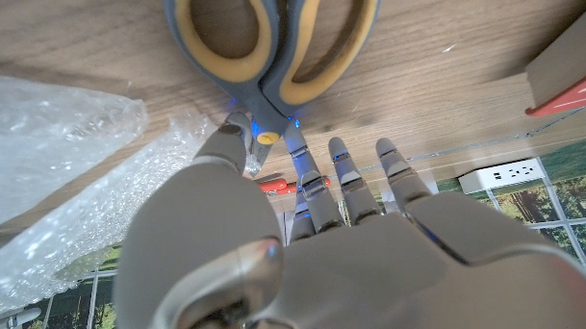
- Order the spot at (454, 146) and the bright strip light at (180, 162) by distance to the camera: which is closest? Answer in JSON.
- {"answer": null}
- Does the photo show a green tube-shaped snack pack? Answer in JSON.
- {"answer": false}
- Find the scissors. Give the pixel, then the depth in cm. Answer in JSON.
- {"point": [268, 52], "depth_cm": 9.8}
